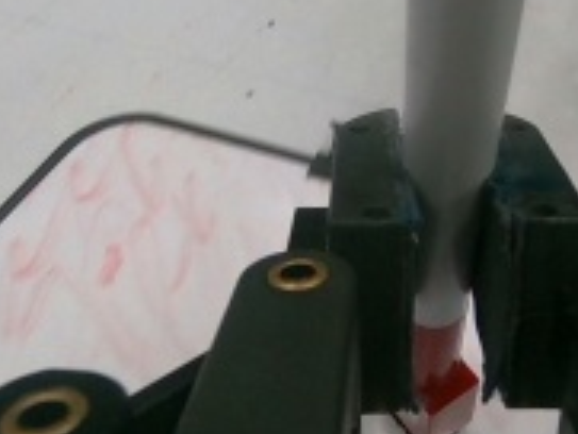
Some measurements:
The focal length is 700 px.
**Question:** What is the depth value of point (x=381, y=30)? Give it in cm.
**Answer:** I'd say 22.9 cm.

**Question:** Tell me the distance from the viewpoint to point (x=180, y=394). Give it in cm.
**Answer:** Approximately 7.5 cm.

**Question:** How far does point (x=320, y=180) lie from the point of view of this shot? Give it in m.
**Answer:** Its depth is about 0.181 m.

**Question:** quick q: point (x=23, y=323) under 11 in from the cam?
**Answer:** yes

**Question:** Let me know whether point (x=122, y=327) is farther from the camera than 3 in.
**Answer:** yes

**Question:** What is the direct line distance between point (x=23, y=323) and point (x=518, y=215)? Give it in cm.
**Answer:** Roughly 11.9 cm.

